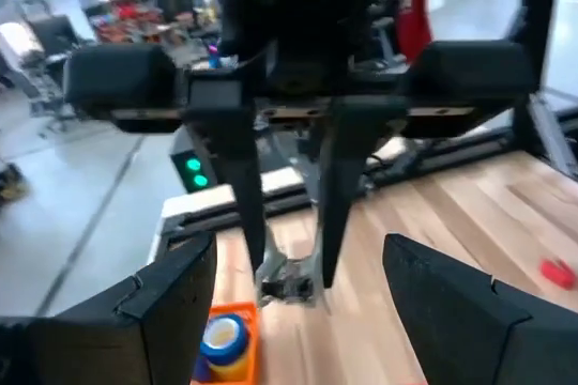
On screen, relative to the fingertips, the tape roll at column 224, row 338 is lower.
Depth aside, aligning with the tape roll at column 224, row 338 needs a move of 3 in left and 10 in down.
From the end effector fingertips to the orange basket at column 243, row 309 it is 15 in.
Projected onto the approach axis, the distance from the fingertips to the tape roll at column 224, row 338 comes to 10 in.
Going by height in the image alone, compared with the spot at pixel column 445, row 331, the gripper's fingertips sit higher.
